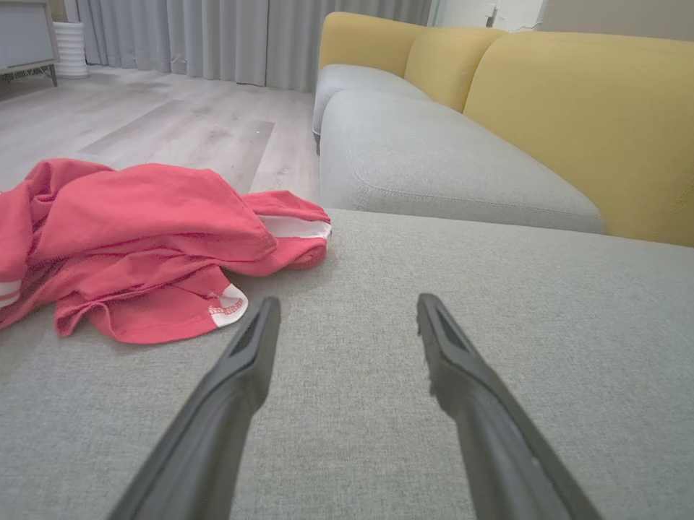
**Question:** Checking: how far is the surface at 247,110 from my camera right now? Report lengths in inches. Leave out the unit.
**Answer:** 97.2

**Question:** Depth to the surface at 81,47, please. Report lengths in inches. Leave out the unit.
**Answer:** 101.6

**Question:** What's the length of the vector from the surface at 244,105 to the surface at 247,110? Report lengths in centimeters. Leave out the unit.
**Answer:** 18.7

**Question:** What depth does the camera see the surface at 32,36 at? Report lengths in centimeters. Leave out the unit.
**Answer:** 206.4

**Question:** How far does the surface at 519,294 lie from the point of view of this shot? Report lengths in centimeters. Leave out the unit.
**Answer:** 32.1

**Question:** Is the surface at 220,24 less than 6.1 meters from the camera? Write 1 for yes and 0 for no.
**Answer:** 1

